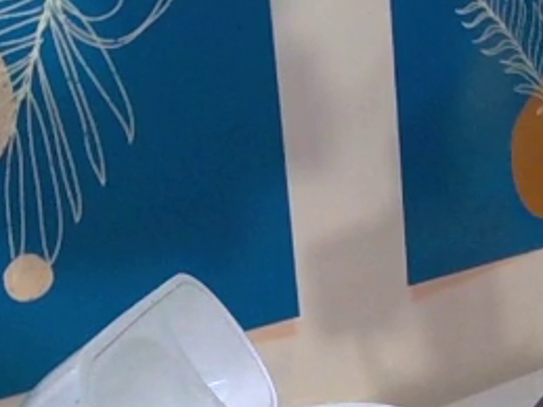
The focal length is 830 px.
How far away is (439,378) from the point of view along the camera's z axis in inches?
33.19

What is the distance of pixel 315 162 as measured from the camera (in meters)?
0.74

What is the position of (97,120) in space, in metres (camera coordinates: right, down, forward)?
(-0.131, -0.062, 0.647)

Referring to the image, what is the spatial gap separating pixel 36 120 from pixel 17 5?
0.269 feet

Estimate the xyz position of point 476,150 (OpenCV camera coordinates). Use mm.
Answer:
(211, -54, 835)

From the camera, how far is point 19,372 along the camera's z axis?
0.64 meters

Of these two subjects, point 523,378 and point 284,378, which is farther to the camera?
point 523,378

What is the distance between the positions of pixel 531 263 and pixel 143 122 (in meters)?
0.47

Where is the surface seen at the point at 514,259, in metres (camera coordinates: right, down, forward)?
(0.265, 0.061, 0.879)

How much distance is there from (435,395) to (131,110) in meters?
0.43

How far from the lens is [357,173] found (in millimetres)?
767

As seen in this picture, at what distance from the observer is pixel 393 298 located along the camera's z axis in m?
0.80

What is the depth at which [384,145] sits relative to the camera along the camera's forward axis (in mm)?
778

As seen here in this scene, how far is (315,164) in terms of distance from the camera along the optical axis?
74.3cm

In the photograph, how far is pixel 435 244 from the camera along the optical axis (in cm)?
82.1

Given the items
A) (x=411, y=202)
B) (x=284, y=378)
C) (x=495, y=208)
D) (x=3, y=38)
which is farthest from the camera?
(x=495, y=208)

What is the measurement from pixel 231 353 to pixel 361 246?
685 mm

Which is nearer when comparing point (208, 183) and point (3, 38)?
point (3, 38)

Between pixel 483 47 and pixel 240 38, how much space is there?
27.2 cm

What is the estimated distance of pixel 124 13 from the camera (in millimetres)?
647

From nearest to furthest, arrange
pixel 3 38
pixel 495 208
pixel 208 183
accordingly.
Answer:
pixel 3 38, pixel 208 183, pixel 495 208

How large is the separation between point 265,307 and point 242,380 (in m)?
0.64

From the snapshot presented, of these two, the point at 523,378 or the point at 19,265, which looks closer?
the point at 19,265
